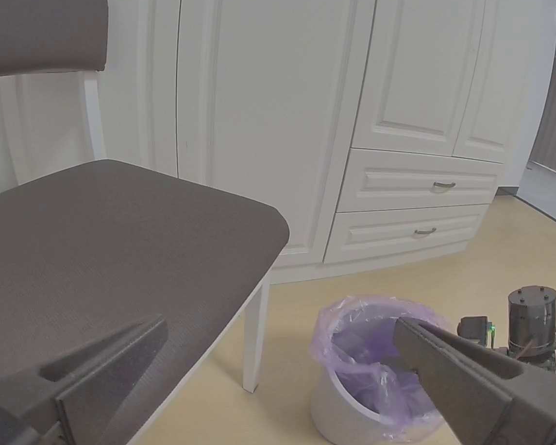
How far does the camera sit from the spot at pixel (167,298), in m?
0.163 m from the camera.
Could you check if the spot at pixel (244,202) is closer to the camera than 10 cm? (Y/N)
N
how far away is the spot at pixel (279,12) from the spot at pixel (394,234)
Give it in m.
That's roughly 0.720 m.
